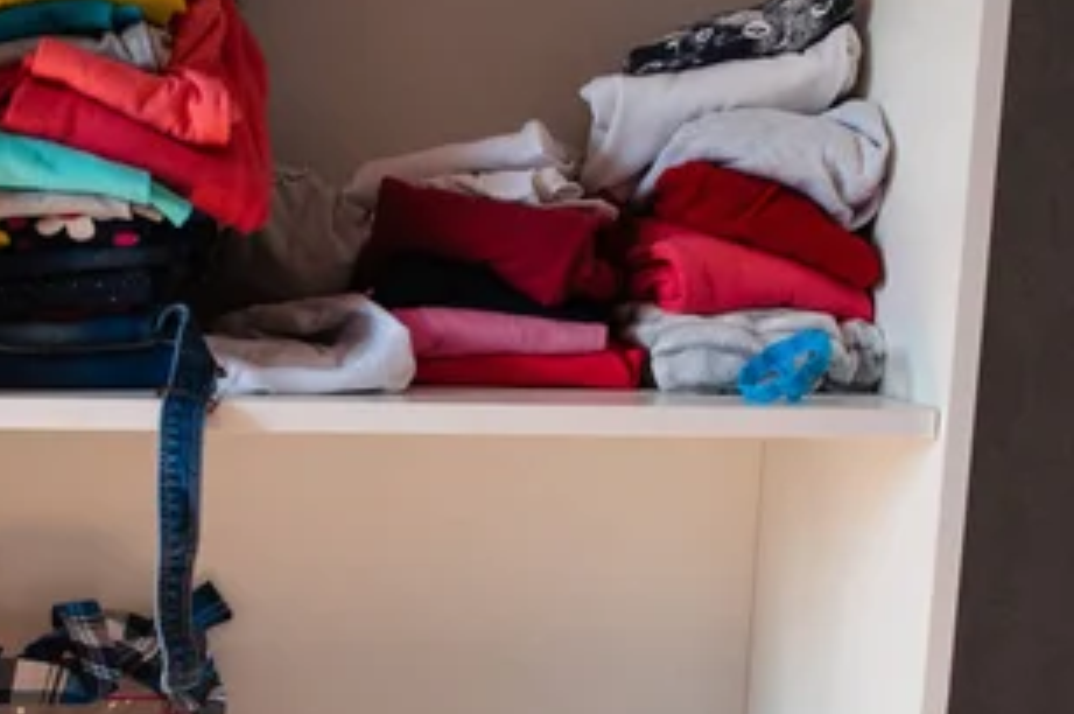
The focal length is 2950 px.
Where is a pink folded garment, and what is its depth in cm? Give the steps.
Position in the image: (729, 278)
Edge pixels: (627, 257), (872, 306)
Size in pixels = √((872 − 627)² + (306 − 257)²) = 250 px
Real size ≈ 21.1 cm
Depth = focal length × real size ÷ size in pixels = 2950 × 21.1 ÷ 250 = 249.0 cm
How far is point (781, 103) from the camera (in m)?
2.528
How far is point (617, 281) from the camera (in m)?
2.569
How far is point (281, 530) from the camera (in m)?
2.738
